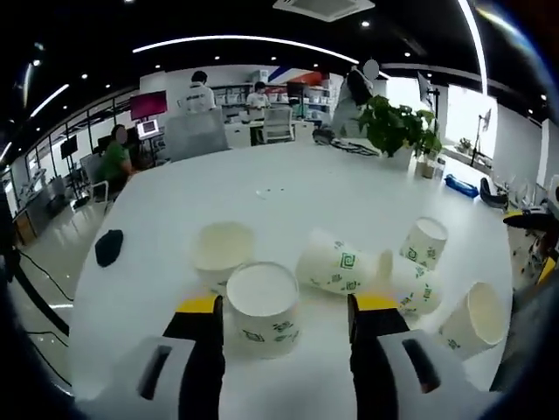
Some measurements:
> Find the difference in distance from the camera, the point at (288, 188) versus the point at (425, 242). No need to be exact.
The range offset of the point at (288, 188) beyond the point at (425, 242) is 0.31 meters.
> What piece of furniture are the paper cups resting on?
A white table.
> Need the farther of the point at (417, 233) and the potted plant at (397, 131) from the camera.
Of the two, the point at (417, 233) and the potted plant at (397, 131), the farther is the potted plant at (397, 131).
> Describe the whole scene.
A robot gripper reaches over a big pale work surface with several printed paper cups on it, some standing and some tipped over. Behind it is an office with a dark ceiling, strip lights, chairs, screens and a few people. Green leaves stand out toward the right.
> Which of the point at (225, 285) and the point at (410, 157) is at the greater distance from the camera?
Of the point at (225, 285) and the point at (410, 157), the more remote from the camera is the point at (410, 157).
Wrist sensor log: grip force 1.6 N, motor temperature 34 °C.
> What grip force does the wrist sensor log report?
The log reports a grip force of 1.6 N.
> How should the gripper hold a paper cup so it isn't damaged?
Gently, without squeezing its sides.
